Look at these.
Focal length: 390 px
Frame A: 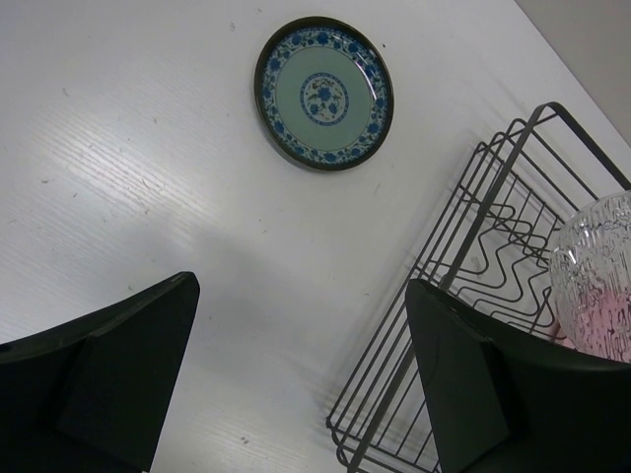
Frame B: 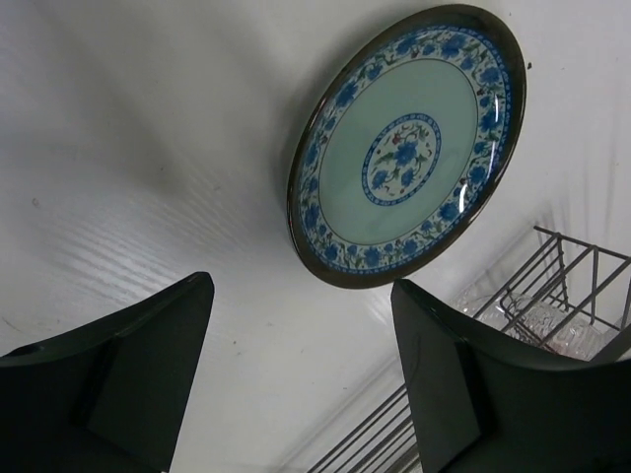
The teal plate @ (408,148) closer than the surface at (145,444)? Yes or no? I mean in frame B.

No

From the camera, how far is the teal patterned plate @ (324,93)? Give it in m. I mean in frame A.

I'd estimate 0.396 m.

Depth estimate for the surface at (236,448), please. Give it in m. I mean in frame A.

It's about 0.385 m away.

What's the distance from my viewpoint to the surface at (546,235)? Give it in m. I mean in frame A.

0.531 m, roughly.

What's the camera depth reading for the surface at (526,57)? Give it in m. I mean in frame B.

The camera is 0.217 m from the surface at (526,57).

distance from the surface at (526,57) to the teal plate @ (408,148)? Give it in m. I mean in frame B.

About 0.090 m.

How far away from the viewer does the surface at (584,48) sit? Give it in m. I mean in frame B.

0.239 m or so.

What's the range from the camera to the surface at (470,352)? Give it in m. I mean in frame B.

Depth: 0.076 m.

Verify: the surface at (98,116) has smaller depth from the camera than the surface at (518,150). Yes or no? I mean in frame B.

Yes

